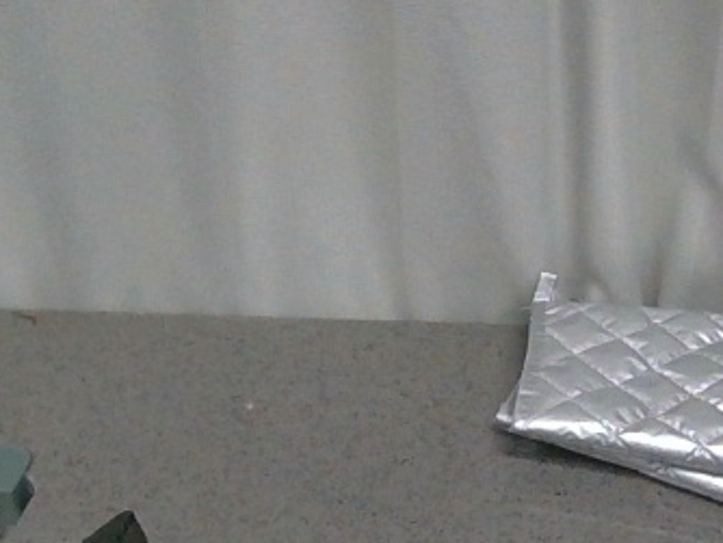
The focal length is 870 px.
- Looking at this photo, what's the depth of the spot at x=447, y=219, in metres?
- 0.598 m
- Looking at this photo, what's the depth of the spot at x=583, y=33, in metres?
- 0.540 m
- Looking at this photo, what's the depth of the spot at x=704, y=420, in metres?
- 0.468 m
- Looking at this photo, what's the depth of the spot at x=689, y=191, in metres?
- 0.571 m
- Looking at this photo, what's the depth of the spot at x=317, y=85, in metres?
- 0.566 m
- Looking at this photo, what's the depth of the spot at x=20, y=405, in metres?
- 0.552 m
